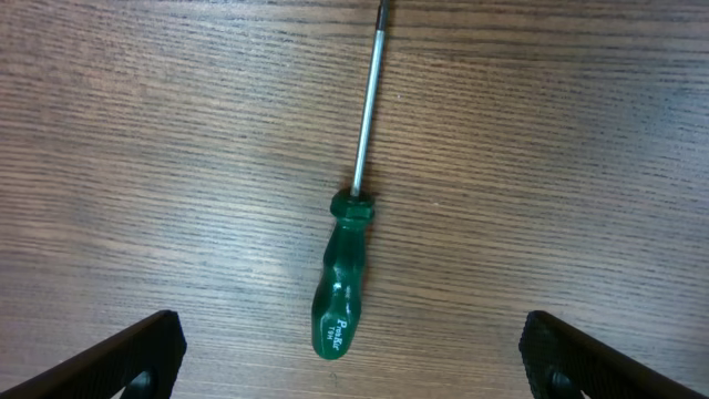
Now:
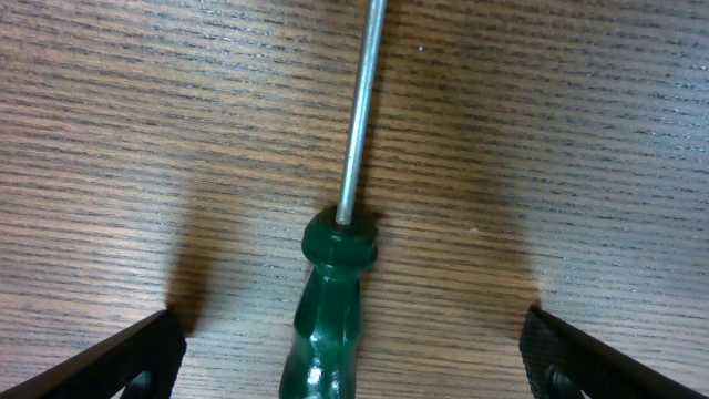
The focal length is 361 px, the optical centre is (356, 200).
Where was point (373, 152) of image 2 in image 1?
[372, 154]
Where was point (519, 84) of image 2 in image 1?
[456, 115]
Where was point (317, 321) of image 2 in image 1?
[338, 256]
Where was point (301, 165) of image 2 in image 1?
[330, 162]
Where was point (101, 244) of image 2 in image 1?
[202, 211]
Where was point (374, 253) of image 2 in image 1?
[373, 215]
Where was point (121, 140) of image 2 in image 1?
[224, 146]
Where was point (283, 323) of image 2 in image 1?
[313, 268]
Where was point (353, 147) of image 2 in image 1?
[361, 146]
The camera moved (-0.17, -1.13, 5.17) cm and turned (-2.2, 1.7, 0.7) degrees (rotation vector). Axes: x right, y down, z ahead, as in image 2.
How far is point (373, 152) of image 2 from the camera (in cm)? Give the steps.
Match in image 1: (372, 154)
Lens distortion: small
Without the rotation = (372, 154) rotated by (2.2, -1.7, -0.7) degrees = (361, 140)
Parallax in x = 361 - 373 = -12 px
Pixels from centre = 361 - 356 = 5 px
Depth = (focal length · move right - pixels from centre · move ahead) / parallax = (361 · (-0.17) - 5 · 5.17) / (-12) = (-61.37 - 25.85) / (-12) = -87.22 / (-12) = 7.3 cm
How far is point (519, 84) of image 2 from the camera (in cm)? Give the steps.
Match in image 1: (456, 115)
Lens distortion: small
Without the rotation = (456, 115) rotated by (2.2, -1.7, -0.7) degrees = (444, 100)
Parallax in x = 444 - 519 = -75 px
Pixels from centre = 444 - 356 = 88 px
Depth = (focal length · move right - pixels from centre · move ahead) / parallax = (361 · (-0.17) - 88 · 5.17) / (-75) = (-61.37 - 454.96) / (-75) = -516.33 / (-75) = 6.9 cm
